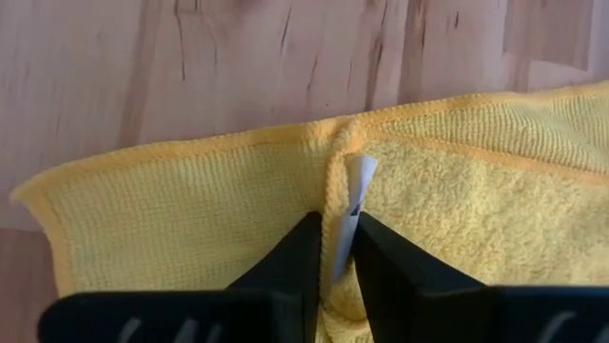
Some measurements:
Input: Find the depth of the white care tag at (359, 181). Use metres. Digits only.
Output: 0.104
Input: Between the white care tag at (359, 181) and the surface at (315, 149), how far is it, in metres? Digits only.
Output: 0.019
Input: How far is the surface at (242, 190) to the surface at (327, 78), in metres? Digits only.
Output: 0.051
Input: Give the depth of the surface at (327, 78) relative to the camera. Use metres. Digits only.
Output: 0.112
Input: The surface at (551, 139) and the surface at (497, 48): distance, in metres? Digits only.
Output: 0.043
Input: Give me the depth of the surface at (497, 48). Use metres. Digits only.
Output: 0.126
